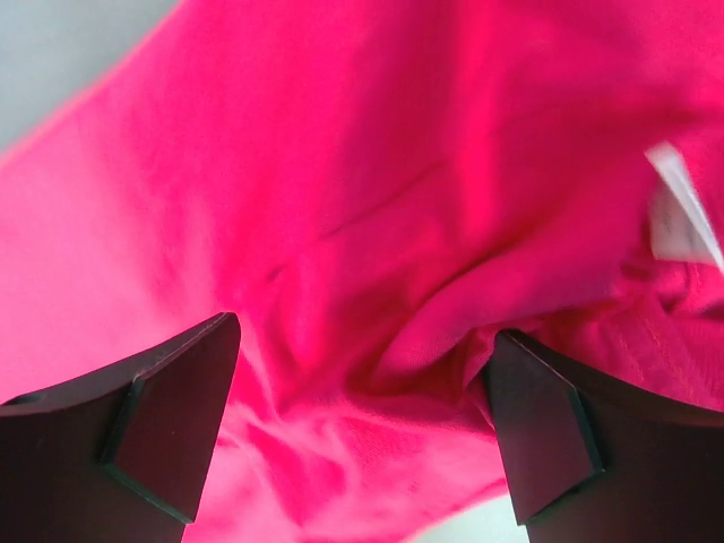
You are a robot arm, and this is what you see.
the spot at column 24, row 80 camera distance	0.160 meters
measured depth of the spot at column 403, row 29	0.120 meters
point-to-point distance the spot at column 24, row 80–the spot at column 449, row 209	0.161 meters
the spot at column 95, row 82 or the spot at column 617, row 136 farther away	the spot at column 95, row 82
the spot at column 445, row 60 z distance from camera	0.121 meters
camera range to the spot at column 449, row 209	0.129 meters
